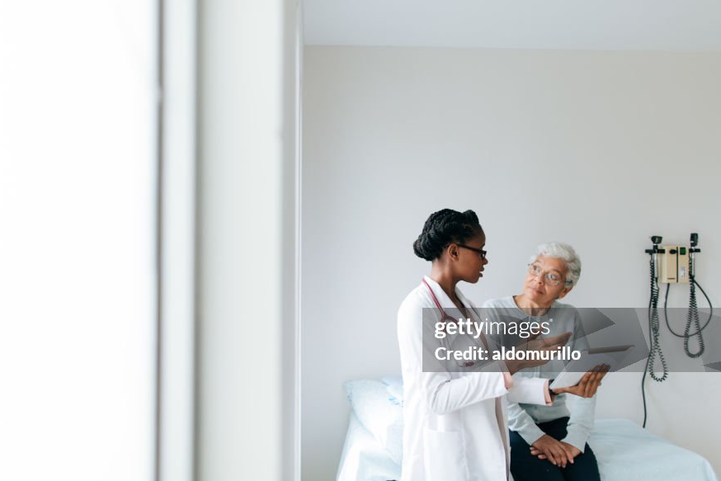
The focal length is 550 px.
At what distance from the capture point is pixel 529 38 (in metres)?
2.65

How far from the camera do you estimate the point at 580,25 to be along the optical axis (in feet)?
8.28

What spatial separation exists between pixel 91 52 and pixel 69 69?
0.03 meters

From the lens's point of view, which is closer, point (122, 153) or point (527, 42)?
point (122, 153)

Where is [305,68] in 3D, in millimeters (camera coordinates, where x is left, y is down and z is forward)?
(267, -832, 2663)

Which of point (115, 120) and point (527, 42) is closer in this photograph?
point (115, 120)

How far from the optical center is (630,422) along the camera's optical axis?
8.66 ft

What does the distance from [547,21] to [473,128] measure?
0.57 metres

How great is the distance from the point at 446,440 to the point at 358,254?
3.97 ft

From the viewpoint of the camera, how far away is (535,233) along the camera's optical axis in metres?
2.74

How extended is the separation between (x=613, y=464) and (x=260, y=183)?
6.69 ft

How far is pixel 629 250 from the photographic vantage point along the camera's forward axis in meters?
2.79

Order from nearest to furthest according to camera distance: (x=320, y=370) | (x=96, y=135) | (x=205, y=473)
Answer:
(x=96, y=135) < (x=205, y=473) < (x=320, y=370)

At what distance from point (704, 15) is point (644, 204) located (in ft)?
2.87

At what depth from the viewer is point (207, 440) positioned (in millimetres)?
486

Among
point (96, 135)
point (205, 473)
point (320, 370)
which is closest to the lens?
point (96, 135)

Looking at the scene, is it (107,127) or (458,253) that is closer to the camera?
(107,127)

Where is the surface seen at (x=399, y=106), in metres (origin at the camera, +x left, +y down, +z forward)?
(-0.19, -0.66, 2.71)

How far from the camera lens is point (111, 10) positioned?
0.38 meters

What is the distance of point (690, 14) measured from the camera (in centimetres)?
244

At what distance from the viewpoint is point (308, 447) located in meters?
2.60

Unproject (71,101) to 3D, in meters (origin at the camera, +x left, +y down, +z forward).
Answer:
(0.18, -0.09, 0.33)

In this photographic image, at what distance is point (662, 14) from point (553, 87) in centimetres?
53
